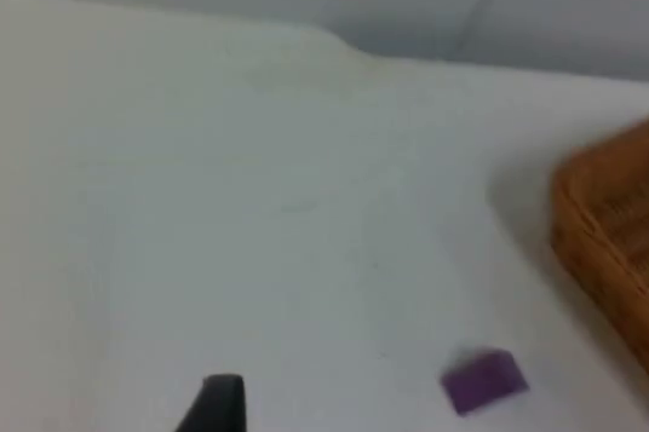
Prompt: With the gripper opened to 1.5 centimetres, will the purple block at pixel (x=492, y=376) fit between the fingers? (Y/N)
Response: N.

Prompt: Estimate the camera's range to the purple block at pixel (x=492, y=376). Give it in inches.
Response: 18.9 inches.

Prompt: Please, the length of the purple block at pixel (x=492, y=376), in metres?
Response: 0.049 metres.

